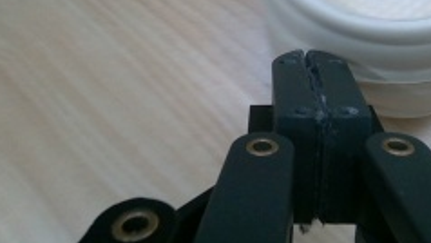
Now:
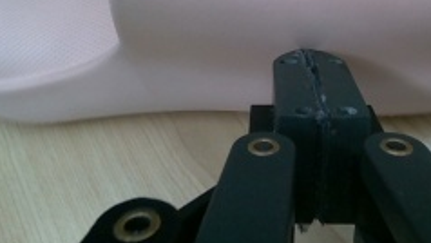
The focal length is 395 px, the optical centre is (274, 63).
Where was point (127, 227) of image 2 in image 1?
on the gripper
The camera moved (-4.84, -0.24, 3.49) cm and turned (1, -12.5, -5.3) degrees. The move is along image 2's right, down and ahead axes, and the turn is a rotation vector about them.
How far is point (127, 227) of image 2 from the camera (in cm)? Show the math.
Same point in image 1: it moves with the camera, so can't triangulate
Depth ≈ 5.6 cm
